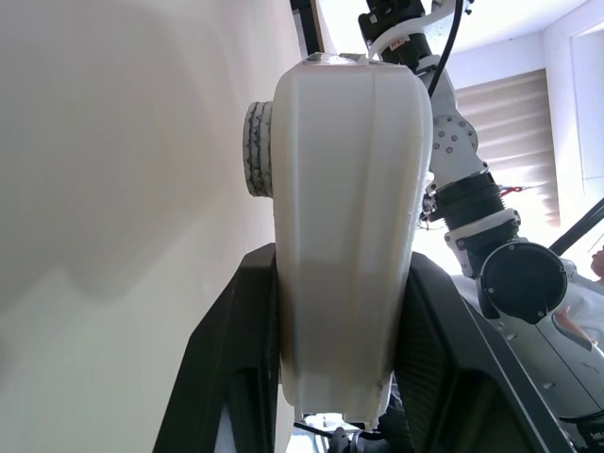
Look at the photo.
(1) Are the camera and the spot near (349,217) separated by more than 100mm? Return JSON.
Solution: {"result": false}
(2) Q: distance between the spot near (349,217) and pixel (356,171) in millimeters? Return JSON.
Solution: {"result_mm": 8}
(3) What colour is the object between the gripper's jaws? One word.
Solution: White
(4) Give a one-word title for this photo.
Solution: Grasp
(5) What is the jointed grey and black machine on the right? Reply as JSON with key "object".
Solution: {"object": "robot arm"}
